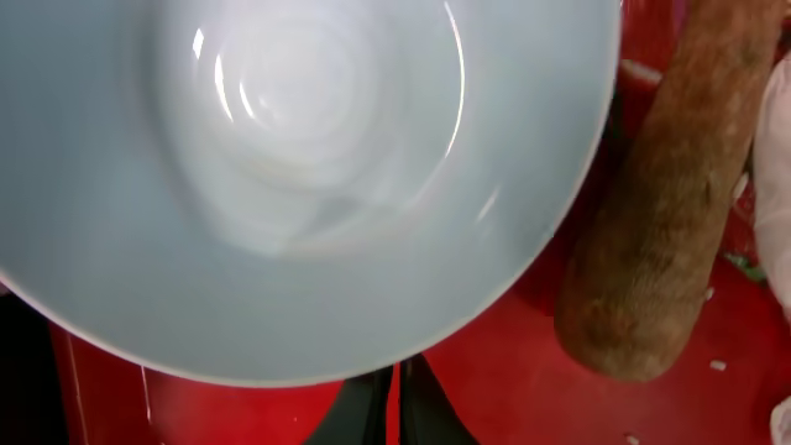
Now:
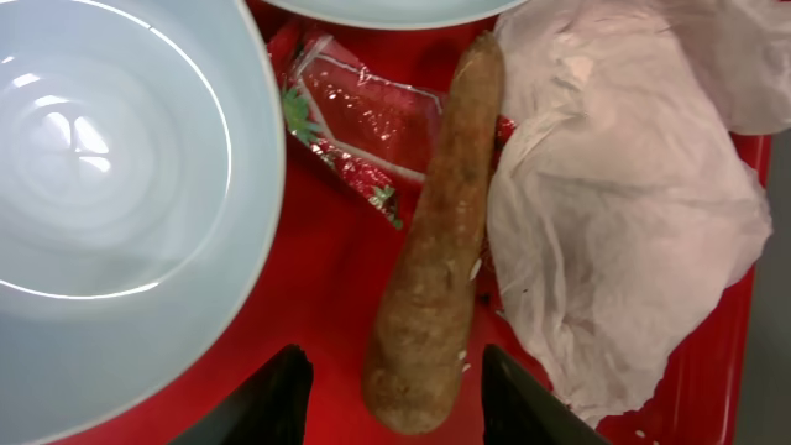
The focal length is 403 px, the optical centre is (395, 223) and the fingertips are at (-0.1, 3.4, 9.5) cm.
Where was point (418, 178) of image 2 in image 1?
[648, 76]
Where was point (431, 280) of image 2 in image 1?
[680, 195]
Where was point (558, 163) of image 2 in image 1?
out of view
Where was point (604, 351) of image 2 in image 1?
out of view
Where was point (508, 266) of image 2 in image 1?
[779, 187]
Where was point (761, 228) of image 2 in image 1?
out of view
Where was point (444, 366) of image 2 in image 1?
[686, 303]
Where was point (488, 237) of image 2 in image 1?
[755, 149]
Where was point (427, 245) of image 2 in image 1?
[676, 151]
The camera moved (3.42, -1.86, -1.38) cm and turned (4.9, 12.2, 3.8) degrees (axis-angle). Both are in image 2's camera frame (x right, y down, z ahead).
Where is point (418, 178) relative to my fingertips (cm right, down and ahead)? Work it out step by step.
Same point in image 1: (648, 76)
Lens distortion: small
Without the rotation = (648, 76) rotated by (-4.9, -12.2, -3.8) degrees = (529, 114)
Shift in x = 529 - 418 = 111 px
Pixels from centre = 529 - 395 = 134 px
Depth = (focal length × move right - pixels from centre × move ahead) / shift = (403 × 3.42 - 134 × (-1.38)) / 111 = (1378.26 - (-184.92)) / 111 = 1563.18 / 111 = 14.1 cm
Right of the camera = (x - centre x) × depth / focal length = (418 - 395) × 14.1 / 403 = 0.8 cm
Down from the camera = (y - centre y) × depth / focal length = (178 - 223) × 14.1 / 403 = -1.6 cm
Offset = (right, down, depth) - fingertips = (0.8, -1.6, 14.1) - (-0.1, 3.4, 9.5) = (0.9, -5.0, 4.6) cm
Between the fingers? no
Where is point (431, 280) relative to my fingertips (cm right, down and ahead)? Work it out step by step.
Same point in image 1: (680, 195)
Lens distortion: small
Without the rotation = (680, 195) rotated by (-4.9, -12.2, -3.8) degrees = (565, 217)
Shift in x = 565 - 431 = 134 px
Pixels from centre = 565 - 395 = 170 px
Depth = (focal length × move right - pixels from centre × move ahead) / shift = (403 × 3.42 - 170 × (-1.38)) / 134 = (1378.26 - (-234.6)) / 134 = 1612.86 / 134 = 12.0 cm
Right of the camera = (x - centre x) × depth / focal length = (431 - 395) × 12.0 / 403 = 1.1 cm
Down from the camera = (y - centre y) × depth / focal length = (280 - 223) × 12.0 / 403 = 1.7 cm
Offset = (right, down, depth) - fingertips = (1.1, 1.7, 12.0) - (-0.1, 3.4, 9.5) = (1.2, -1.7, 2.5) cm
Between the fingers? no
